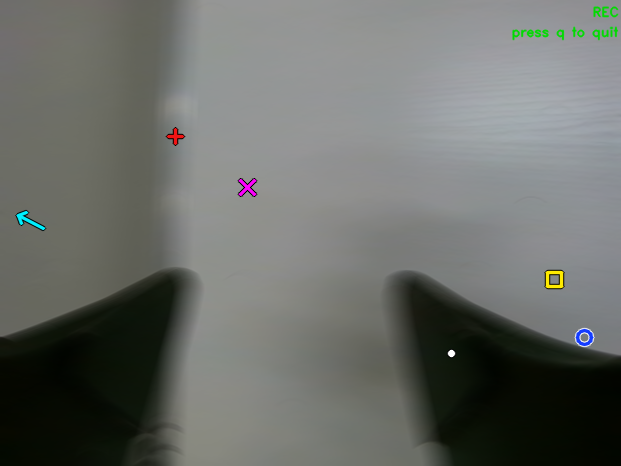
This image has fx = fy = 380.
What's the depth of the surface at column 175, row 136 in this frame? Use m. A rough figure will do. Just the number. 0.42
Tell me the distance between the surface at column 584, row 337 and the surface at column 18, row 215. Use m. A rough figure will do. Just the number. 0.47
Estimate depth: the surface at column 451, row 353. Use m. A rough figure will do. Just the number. 0.09
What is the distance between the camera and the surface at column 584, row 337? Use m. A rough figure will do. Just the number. 0.27
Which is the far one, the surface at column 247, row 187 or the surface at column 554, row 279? surface at column 247, row 187
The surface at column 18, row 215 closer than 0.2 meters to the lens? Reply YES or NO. NO
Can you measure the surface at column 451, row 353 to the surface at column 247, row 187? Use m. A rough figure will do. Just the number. 0.31
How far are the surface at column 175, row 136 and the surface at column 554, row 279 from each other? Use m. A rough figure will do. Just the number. 0.38
